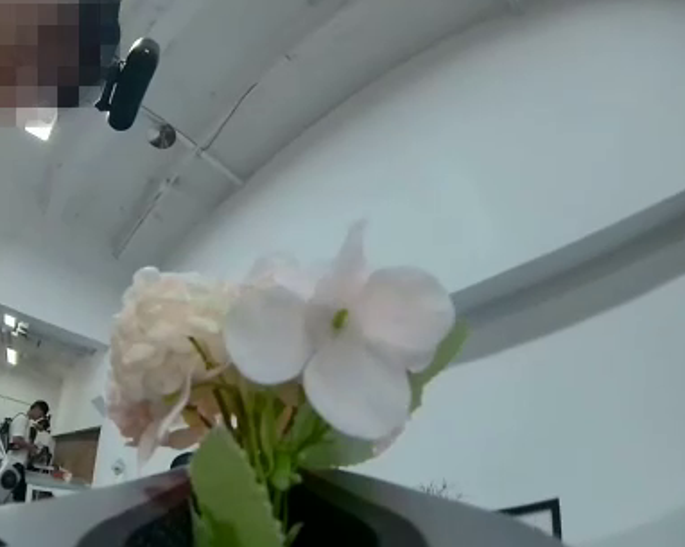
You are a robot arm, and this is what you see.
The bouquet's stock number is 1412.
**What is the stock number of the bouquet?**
1412

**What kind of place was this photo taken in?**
It looks like an indoor room with white walls and a pale ceiling.

**Which one is less deep in the scene, point (128, 266) or the pink bouquet @ (278, 330)?**
The pink bouquet @ (278, 330).

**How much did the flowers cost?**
The photo doesn't show a price, so I can't tell what they cost.

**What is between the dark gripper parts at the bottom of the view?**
Pale flowers with green leaves

**Using depth, how far is point (52, 352) from the pink bouquet @ (278, 330)? (in m)**
5.67 m.

